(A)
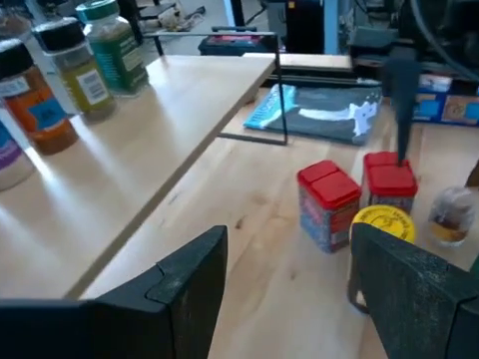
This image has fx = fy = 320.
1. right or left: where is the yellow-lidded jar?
right
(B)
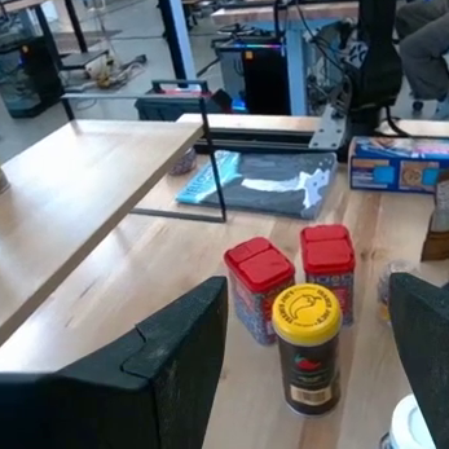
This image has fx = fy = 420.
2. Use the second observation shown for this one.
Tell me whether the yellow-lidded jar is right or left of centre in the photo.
right
